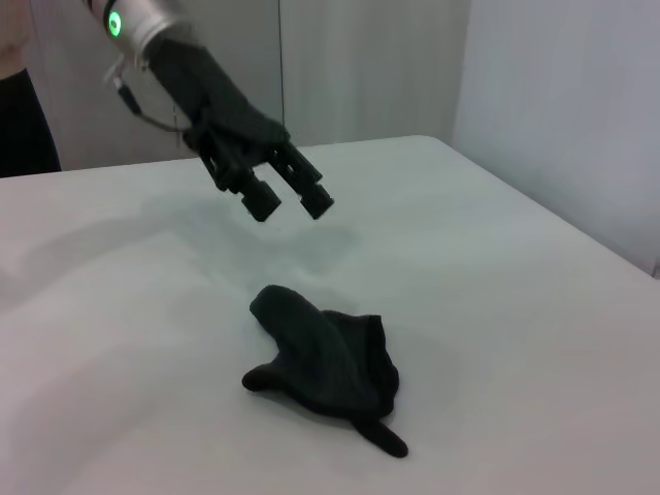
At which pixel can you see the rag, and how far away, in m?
(330, 363), 0.422 m

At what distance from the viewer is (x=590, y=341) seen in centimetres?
49.8

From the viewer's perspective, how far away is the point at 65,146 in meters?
1.991

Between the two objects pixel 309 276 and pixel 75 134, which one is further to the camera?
pixel 75 134

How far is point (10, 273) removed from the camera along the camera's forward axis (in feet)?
1.792

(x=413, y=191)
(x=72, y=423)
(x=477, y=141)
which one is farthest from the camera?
(x=477, y=141)

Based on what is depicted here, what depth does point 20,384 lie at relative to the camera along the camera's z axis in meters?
0.428

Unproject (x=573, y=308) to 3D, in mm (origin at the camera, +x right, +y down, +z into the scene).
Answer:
(202, 51, 537)

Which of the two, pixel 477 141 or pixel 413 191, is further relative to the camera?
pixel 477 141

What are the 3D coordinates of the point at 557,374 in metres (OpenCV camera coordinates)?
(0.161, 0.092, 0.460)

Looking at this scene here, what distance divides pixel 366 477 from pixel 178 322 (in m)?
0.206

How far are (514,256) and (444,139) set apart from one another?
1.178 feet

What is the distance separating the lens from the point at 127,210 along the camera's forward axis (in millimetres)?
661

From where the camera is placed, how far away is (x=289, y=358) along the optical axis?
0.435 metres

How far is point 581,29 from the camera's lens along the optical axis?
2.152 feet

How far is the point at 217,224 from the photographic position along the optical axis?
0.643m

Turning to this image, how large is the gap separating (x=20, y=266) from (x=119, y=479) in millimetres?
275

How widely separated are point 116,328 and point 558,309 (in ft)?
1.189
